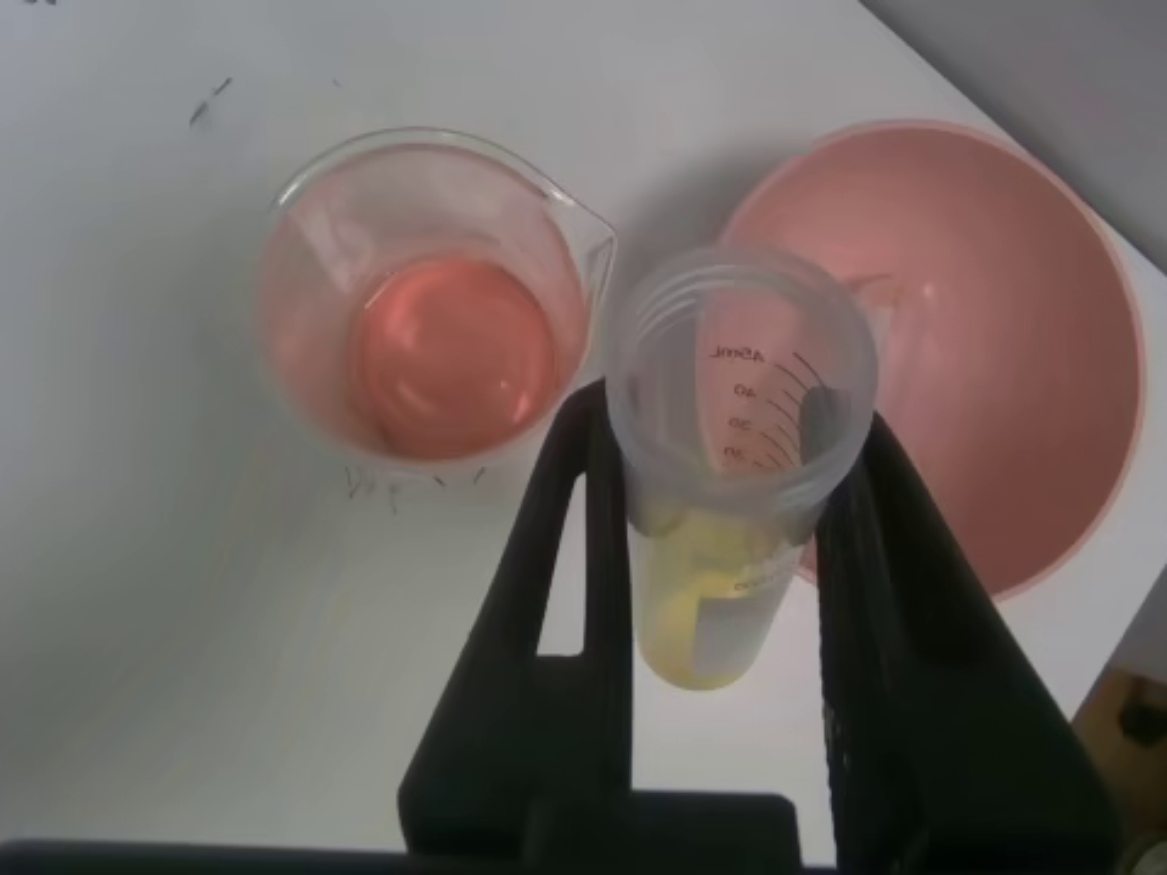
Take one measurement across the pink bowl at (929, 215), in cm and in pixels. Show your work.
True size ~ 14.3 cm
Edge pixels: (840, 135), (1112, 499)
Size in pixels = sqrt((1112 - 840)**2 + (499 - 135)**2) = 454 px
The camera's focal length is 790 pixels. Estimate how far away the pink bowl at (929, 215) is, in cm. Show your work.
Distance from the camera = focal length * true size / size in pixels = 790 * 14.3 / 454 = 24.9 cm
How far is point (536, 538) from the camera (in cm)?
9.4
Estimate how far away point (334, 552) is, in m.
0.273
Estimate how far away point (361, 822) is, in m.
0.272
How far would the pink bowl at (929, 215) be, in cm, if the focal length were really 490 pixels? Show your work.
Distance from the camera = focal length * true size / size in pixels = 490 * 14.3 / 454 = 15.4 cm
